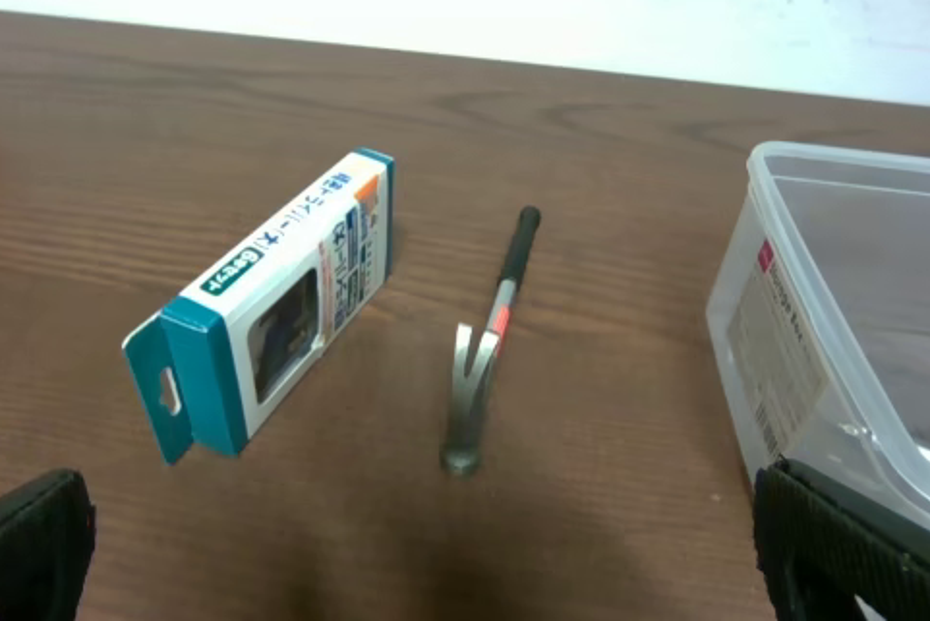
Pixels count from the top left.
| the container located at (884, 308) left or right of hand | Right. |
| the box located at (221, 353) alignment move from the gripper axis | 79 mm left and 51 mm down. |
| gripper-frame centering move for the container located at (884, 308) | 236 mm right and 91 mm down. |
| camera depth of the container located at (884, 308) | 333 mm. |
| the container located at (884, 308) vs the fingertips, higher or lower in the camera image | Higher. |
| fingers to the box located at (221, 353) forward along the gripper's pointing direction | 118 mm. |
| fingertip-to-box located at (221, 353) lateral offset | 79 mm left. |
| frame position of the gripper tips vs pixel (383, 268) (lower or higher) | Lower. |
